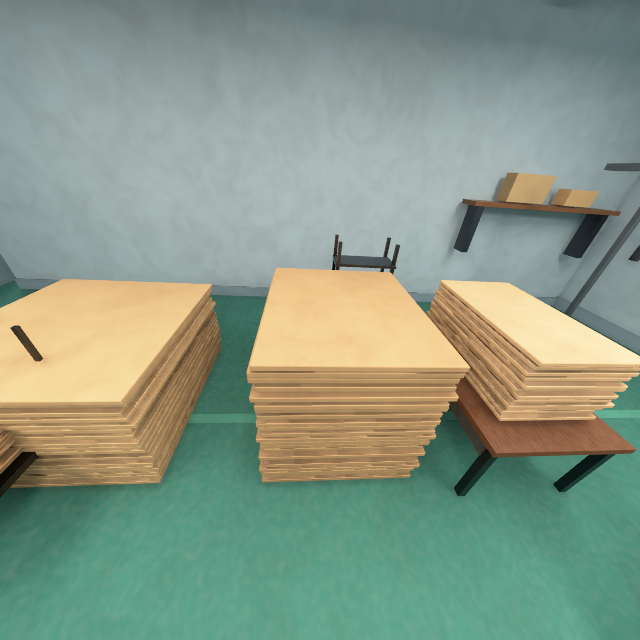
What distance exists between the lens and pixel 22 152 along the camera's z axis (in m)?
3.205

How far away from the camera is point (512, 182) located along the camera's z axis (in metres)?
3.480

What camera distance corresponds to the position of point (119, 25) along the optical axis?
2667 mm

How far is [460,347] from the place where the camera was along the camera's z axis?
80.70 inches

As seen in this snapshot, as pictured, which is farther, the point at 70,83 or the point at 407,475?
the point at 70,83

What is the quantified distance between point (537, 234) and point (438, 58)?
320.7 cm

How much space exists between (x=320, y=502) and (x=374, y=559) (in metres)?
0.463

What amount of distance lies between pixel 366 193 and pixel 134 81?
3.232m

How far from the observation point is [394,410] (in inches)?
58.18

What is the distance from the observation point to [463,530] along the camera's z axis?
170.1 cm

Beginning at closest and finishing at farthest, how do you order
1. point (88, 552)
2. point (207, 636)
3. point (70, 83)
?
point (207, 636) < point (88, 552) < point (70, 83)

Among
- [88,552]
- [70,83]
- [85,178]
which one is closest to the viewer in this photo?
[88,552]

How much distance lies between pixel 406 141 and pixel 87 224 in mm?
4974

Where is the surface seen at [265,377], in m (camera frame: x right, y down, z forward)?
(-0.292, 0.308, 1.278)

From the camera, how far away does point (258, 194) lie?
3.637 metres

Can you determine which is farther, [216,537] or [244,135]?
[244,135]

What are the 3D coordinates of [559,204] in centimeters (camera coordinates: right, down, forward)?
(373.5, -180.1, 372.1)

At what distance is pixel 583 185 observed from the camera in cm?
384.3

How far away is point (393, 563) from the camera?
1.532m

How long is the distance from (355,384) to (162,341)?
4.782 ft

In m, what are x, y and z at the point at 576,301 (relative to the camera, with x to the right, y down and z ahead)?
(3.022, -0.218, 2.811)

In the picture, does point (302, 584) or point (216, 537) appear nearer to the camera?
point (302, 584)

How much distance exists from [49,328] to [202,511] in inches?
70.63
